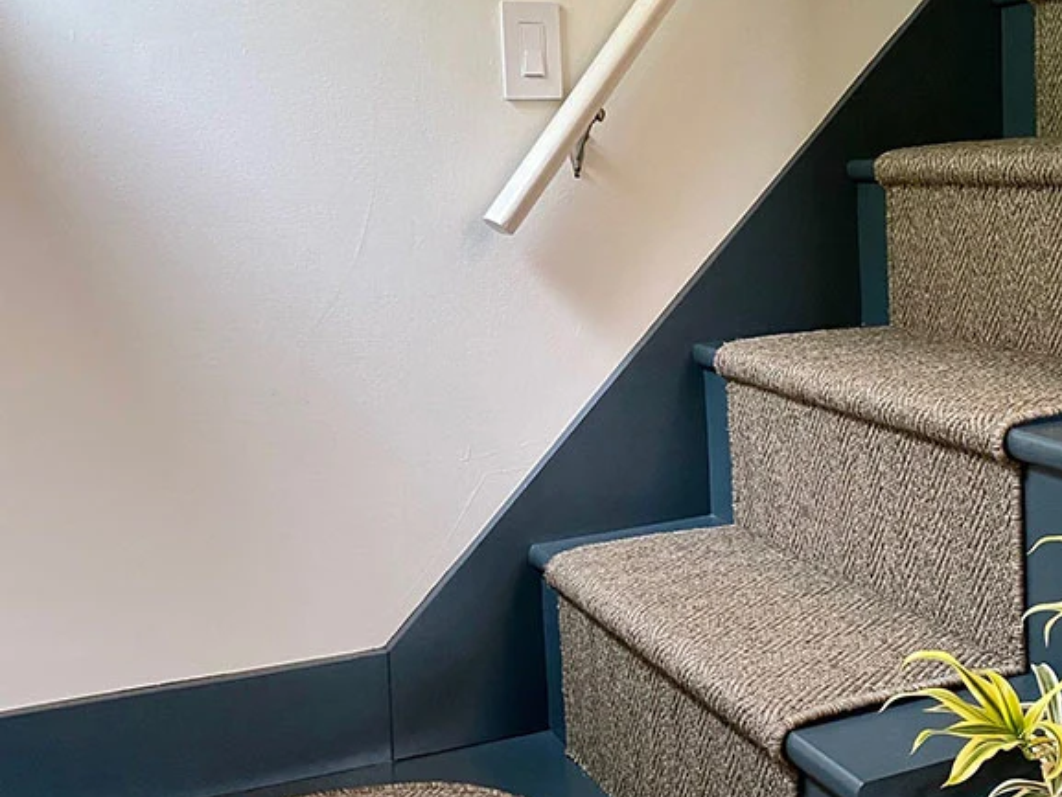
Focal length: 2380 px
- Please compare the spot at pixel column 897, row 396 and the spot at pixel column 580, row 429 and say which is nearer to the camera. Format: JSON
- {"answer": "spot at pixel column 897, row 396"}
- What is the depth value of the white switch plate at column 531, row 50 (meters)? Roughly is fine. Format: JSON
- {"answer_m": 2.8}
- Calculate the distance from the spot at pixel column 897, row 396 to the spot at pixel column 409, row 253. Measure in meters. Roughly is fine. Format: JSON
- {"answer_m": 0.7}
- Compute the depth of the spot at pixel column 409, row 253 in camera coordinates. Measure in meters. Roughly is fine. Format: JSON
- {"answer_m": 2.8}
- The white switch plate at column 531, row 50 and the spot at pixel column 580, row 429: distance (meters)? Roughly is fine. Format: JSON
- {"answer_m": 0.5}
